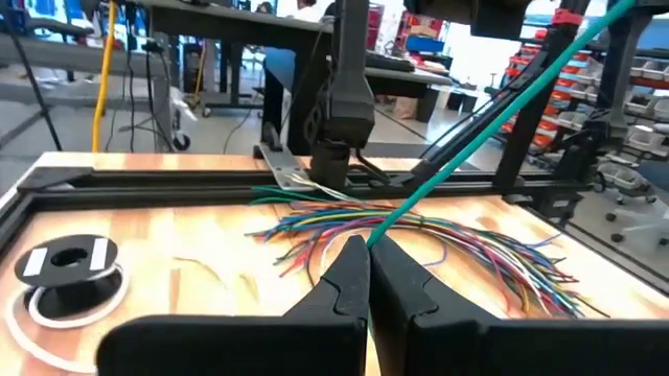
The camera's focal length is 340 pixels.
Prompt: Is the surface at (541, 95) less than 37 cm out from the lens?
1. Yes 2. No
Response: 2

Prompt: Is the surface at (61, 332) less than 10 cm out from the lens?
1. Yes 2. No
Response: 2

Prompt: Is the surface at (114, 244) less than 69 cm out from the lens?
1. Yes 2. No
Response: 1

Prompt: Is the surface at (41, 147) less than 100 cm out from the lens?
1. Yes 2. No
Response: 2

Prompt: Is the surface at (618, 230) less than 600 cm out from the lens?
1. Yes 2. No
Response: 1

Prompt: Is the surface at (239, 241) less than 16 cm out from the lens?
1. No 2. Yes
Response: 1

